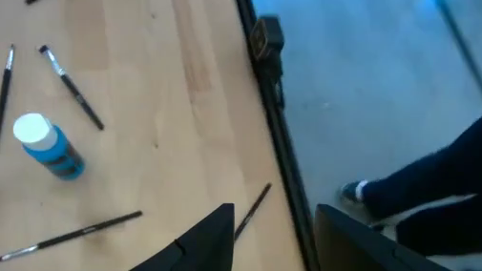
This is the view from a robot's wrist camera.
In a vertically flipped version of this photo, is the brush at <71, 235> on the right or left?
left
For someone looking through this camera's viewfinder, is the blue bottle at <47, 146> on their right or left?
left
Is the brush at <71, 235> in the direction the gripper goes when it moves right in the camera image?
no
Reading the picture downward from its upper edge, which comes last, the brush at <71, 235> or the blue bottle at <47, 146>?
the brush
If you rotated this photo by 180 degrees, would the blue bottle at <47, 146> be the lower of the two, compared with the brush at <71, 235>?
yes
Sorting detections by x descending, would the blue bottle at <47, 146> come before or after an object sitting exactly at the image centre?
after
